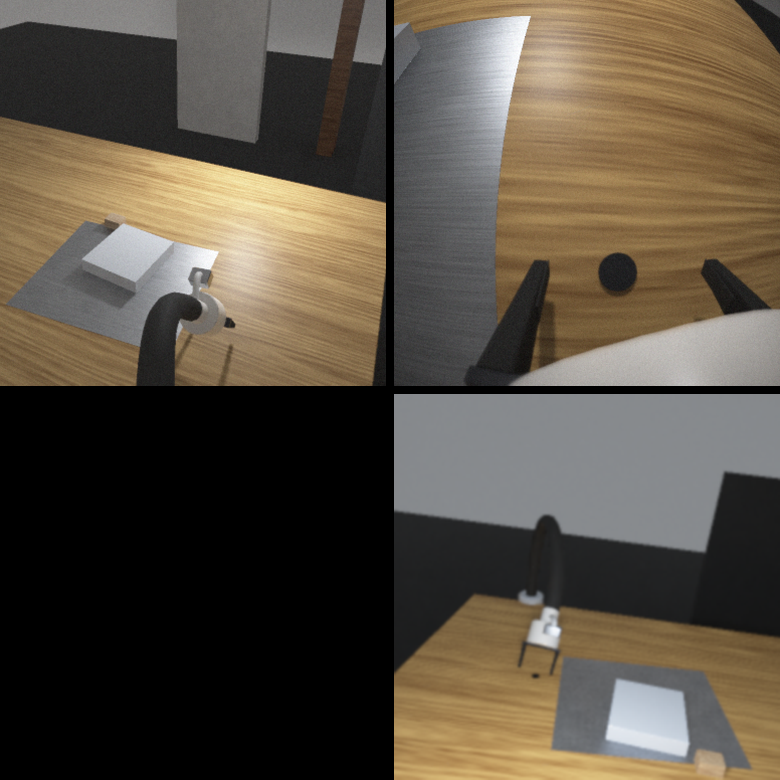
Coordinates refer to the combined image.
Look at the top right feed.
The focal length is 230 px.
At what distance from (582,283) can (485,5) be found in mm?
305

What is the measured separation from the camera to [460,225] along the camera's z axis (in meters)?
0.11

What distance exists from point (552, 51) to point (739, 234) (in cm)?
20.1

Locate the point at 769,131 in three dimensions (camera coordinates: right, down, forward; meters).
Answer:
(0.181, -0.062, 0.175)

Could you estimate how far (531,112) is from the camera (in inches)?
5.68

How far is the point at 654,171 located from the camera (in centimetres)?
14.0

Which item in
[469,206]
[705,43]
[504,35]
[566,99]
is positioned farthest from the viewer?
[705,43]

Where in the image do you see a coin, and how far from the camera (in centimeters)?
(617,271), 11.5 centimeters

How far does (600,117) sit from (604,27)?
123mm

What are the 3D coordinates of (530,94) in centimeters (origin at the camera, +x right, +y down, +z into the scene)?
(-4.0, -6.8, 15.0)

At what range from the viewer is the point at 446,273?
10.4 centimetres

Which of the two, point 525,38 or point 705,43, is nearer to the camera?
point 525,38

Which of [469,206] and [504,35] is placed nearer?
[469,206]

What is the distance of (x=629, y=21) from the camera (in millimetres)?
204

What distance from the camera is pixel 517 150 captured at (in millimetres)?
134

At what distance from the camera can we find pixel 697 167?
14.6 centimetres

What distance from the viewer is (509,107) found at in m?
0.14

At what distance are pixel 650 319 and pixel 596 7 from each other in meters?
0.30
